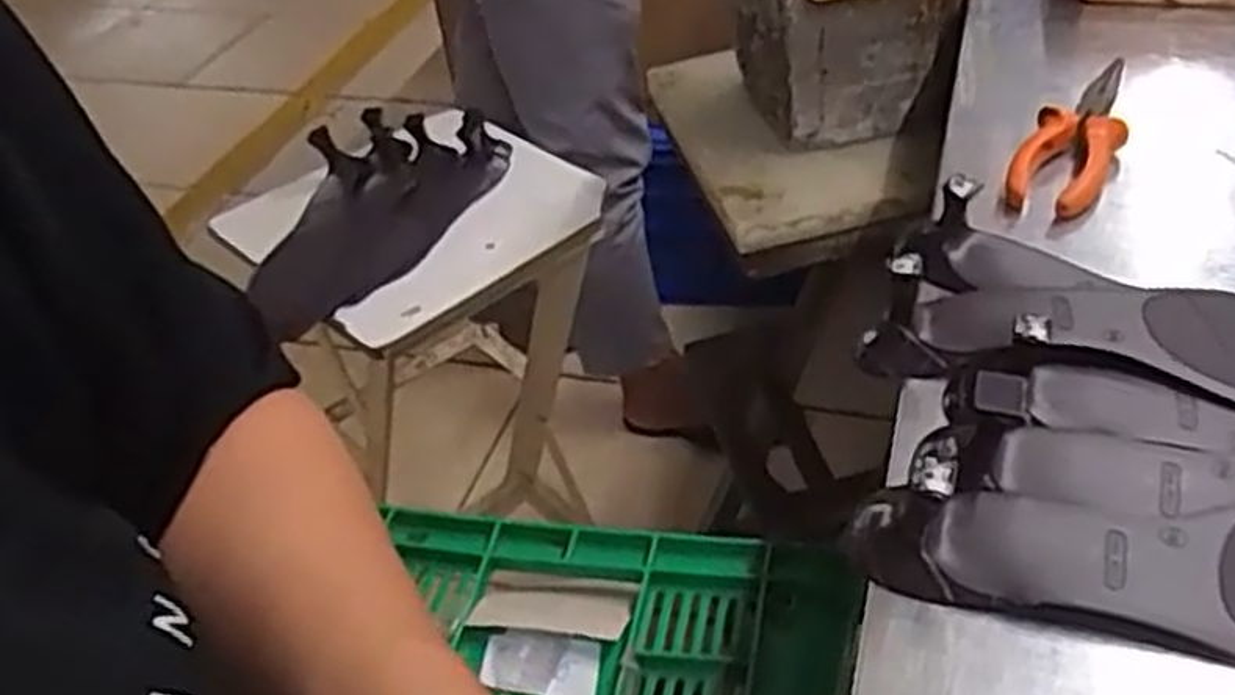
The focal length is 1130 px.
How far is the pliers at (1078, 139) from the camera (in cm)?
67.6
